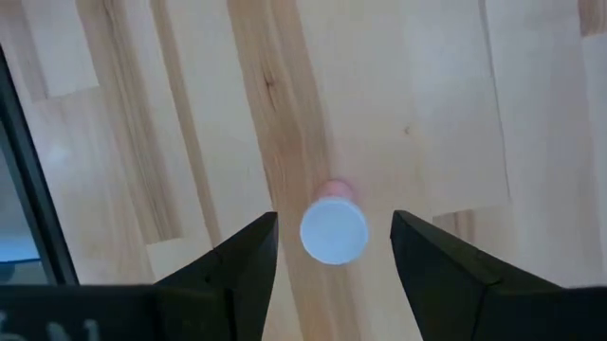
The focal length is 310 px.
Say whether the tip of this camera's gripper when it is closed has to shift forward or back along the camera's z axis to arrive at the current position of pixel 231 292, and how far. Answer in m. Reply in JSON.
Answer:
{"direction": "back", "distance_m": 0.050}

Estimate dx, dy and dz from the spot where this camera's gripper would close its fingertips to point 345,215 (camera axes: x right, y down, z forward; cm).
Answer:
(0.4, -0.2, 0.7)

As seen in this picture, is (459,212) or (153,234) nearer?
(459,212)

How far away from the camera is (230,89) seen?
6.79 inches

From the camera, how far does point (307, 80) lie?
16.8cm

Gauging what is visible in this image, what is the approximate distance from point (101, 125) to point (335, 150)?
14.0cm

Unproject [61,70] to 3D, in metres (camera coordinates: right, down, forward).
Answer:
(-0.146, -0.061, 0.180)

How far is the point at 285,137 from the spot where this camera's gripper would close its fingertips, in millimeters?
79

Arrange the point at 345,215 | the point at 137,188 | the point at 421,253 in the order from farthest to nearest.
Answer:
the point at 137,188 → the point at 345,215 → the point at 421,253

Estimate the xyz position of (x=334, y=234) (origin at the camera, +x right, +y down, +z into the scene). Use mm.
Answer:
(10, 23, 117)

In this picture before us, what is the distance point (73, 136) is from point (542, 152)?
0.27m

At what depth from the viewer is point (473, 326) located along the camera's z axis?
61mm

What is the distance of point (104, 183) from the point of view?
18.9 centimetres

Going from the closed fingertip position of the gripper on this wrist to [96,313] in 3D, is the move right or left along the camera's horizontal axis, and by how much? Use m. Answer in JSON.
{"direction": "left", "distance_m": 0.035}

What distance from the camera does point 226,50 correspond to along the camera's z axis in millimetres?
169

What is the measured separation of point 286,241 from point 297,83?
9.1 centimetres

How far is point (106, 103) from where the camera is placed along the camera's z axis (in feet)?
0.59

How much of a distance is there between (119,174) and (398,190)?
0.550 ft

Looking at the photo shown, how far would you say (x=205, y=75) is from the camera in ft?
0.57

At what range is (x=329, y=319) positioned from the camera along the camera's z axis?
18.9 centimetres

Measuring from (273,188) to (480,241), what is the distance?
0.12 m

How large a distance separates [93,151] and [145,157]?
34 mm

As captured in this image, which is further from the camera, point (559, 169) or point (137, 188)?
point (137, 188)

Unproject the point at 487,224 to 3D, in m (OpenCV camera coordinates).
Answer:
(0.100, 0.029, 0.171)

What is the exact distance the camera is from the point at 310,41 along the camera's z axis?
0.540 feet

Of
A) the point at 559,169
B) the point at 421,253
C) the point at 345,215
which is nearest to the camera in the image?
the point at 421,253

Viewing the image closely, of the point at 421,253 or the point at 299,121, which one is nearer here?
the point at 421,253
